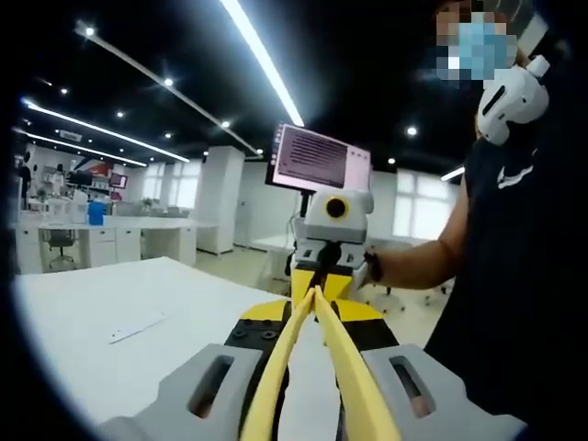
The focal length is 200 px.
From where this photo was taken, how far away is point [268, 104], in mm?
Somewhere near 2795 millimetres.
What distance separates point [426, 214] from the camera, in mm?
4454 millimetres, roughly.
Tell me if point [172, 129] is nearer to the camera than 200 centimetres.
no
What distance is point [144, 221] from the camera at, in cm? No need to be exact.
About 224 centimetres from the camera.
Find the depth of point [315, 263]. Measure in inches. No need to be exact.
The depth is 9 inches.
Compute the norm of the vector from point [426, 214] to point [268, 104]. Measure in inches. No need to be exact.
Approximately 177 inches.
